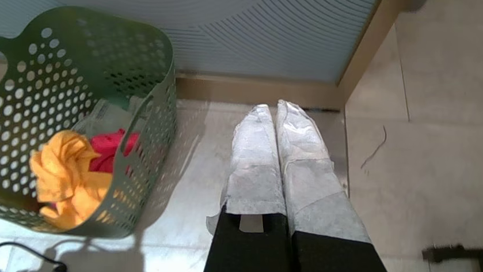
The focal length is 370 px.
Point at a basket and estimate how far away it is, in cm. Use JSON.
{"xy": [87, 56], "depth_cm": 81.2}
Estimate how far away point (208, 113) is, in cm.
96.7
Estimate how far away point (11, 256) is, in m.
0.813
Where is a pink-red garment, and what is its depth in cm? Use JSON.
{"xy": [105, 142], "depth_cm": 79.3}
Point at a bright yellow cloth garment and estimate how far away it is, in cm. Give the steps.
Location: (71, 187)
Endpoints: (41, 201), (98, 153)
Size in the image = √((98 - 41)² + (201 - 153)²) = 75 px
Real size ≈ 14.6 cm
Depth = focal length · real size / size in the image = 370 · 14.6 / 75 = 72.0 cm
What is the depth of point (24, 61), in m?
0.674
